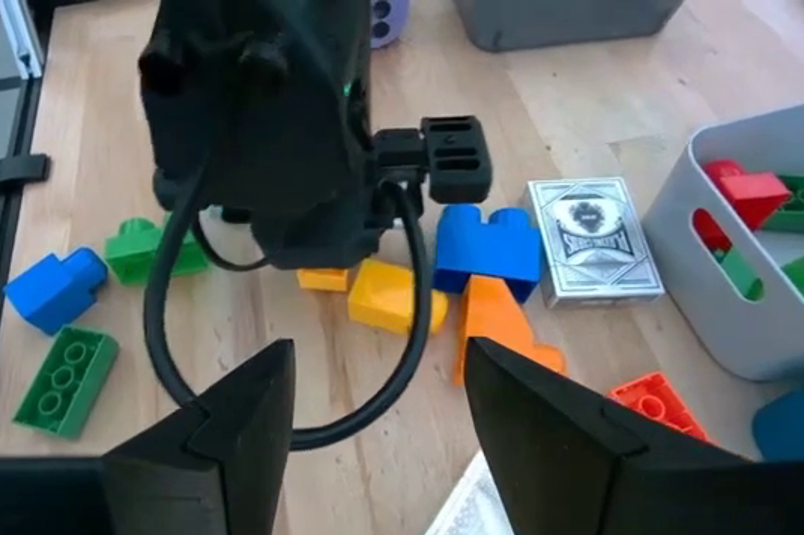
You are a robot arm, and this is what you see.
What's the minimum gripper opening that fits around the green brick at pixel (x=53, y=412)? Measure in m. Leave out the unit. 0.037
What is the longest measurement of the green brick at pixel (x=53, y=412)? Measure in m. Leave out the unit. 0.063
The yellow brick at pixel (x=317, y=280) to the green brick at pixel (x=53, y=412), how far? Measure in m. Leave out the unit. 0.175
Let me know the depth of the blue brick at pixel (x=50, y=292). Measure in m. Leave out the unit. 0.309
